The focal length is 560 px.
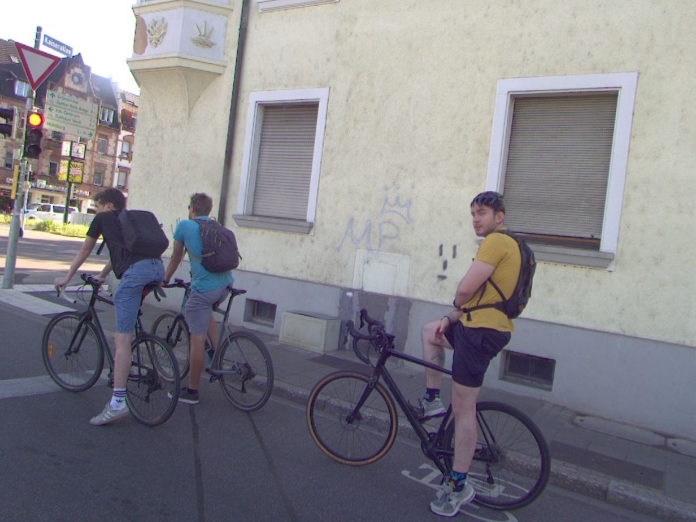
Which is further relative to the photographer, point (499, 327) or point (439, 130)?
point (439, 130)

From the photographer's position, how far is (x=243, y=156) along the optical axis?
8871mm

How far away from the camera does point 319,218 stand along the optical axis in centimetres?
808

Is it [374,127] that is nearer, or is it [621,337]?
[621,337]

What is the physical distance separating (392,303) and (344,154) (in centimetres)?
217

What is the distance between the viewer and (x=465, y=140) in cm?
699

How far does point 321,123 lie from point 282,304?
2632mm

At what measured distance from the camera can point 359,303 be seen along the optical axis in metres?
7.63

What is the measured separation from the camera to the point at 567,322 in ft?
20.7

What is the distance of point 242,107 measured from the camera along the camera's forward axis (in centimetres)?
896

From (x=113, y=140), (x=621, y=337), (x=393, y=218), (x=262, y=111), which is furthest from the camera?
(x=113, y=140)

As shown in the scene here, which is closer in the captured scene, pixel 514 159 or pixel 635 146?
pixel 635 146

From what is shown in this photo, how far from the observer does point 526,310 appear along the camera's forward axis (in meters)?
3.47

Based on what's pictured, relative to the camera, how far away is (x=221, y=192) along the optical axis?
30.0ft

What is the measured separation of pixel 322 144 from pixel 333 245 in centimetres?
143

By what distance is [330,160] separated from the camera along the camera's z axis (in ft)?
26.3

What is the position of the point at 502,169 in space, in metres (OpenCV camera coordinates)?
(1.88, -1.07, 6.76)

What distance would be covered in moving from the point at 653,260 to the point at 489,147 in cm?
219

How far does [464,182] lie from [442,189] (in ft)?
0.97

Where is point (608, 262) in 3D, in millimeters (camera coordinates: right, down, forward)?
(2813, 17, 6028)

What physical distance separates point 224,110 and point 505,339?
23.1ft

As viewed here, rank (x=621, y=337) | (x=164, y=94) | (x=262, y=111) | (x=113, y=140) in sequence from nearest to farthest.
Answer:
1. (x=621, y=337)
2. (x=262, y=111)
3. (x=164, y=94)
4. (x=113, y=140)

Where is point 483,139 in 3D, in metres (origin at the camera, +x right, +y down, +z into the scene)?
(1.67, -1.44, 6.87)
